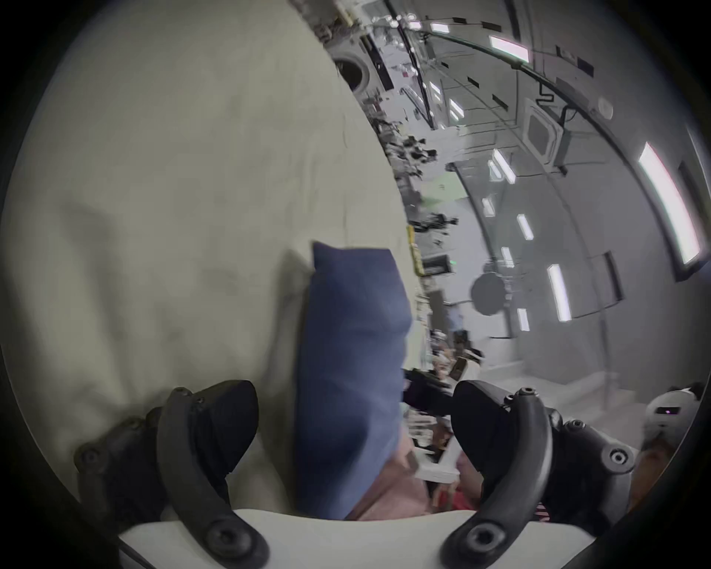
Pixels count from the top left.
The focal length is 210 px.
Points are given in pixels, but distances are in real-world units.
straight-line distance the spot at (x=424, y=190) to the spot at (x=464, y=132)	10.1 ft
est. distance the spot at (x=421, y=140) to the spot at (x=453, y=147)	6.1 ft
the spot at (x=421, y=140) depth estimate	16.0 ft
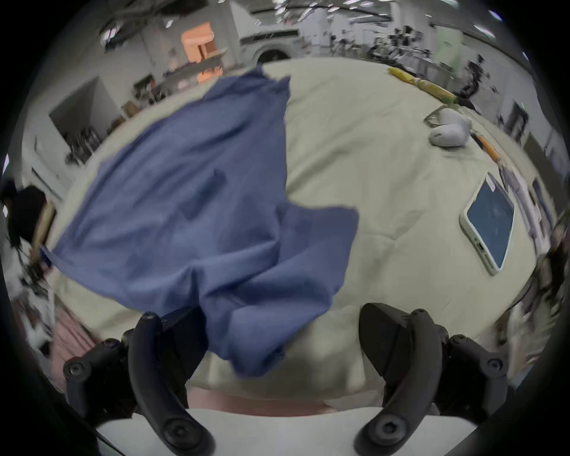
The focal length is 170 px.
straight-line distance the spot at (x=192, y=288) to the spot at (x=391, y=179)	0.8 ft
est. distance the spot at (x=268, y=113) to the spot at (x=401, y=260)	0.8 ft
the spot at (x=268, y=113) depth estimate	0.7 ft
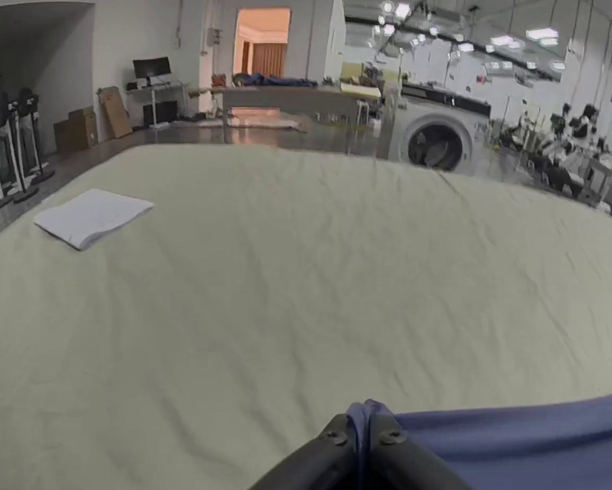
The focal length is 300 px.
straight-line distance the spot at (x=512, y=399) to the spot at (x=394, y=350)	0.4 ft
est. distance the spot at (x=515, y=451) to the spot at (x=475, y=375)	0.3 ft
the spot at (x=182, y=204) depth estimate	1.6 ft
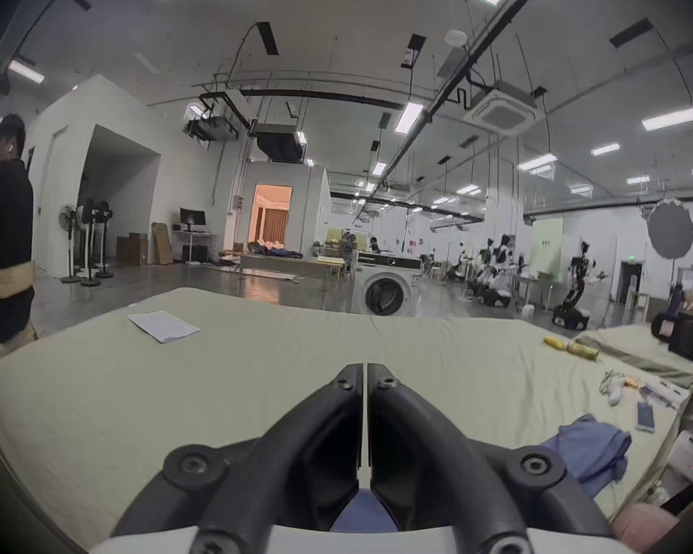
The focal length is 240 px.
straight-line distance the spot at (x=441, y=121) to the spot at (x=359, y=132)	9.9 ft
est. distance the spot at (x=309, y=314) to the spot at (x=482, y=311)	13.5 ft
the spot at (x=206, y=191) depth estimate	18.8 ft
